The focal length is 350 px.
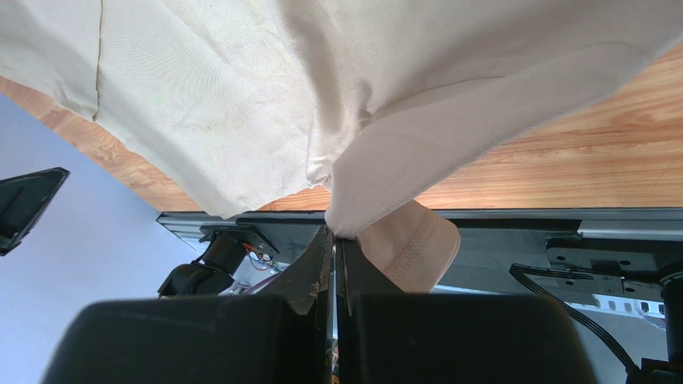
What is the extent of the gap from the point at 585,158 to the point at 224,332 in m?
0.244

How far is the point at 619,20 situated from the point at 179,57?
12.07 inches

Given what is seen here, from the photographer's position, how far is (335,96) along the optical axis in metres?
0.253

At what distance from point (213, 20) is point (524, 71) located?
0.694ft

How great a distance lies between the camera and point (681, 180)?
19.5 centimetres

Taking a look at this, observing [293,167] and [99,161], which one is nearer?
[293,167]

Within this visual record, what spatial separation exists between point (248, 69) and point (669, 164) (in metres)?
0.284

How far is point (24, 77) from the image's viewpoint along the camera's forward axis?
1.498 feet

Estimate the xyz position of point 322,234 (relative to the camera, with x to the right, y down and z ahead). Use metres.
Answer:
(-0.005, 0.016, 0.130)

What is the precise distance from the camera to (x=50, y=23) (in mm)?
347

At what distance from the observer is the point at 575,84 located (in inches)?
6.77

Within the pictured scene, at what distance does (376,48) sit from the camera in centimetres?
21.2

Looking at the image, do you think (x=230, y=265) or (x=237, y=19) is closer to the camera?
(x=237, y=19)

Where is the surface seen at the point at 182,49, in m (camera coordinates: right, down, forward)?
(-0.132, -0.121, 0.292)

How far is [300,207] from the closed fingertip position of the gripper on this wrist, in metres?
0.293

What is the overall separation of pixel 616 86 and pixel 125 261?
89.7cm

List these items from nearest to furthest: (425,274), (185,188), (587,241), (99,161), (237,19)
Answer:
(425,274) < (237,19) < (587,241) < (185,188) < (99,161)

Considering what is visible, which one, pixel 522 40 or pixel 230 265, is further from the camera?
pixel 230 265

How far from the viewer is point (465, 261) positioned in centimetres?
35.7

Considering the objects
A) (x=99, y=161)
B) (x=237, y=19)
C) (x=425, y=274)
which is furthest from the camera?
(x=99, y=161)

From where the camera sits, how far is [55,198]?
2.263 feet

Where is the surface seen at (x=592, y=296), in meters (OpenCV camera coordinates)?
(0.231, 0.095, 0.308)

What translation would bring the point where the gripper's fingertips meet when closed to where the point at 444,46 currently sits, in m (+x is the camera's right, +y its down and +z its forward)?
(0.061, -0.098, 0.042)

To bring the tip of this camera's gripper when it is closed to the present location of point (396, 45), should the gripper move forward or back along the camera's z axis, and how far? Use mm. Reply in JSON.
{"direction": "forward", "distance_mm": 54}

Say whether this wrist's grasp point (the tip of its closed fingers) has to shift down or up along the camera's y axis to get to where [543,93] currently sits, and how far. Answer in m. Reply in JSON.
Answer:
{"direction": "up", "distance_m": 0.069}

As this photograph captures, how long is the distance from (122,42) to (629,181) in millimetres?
421

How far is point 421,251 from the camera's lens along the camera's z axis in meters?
0.168
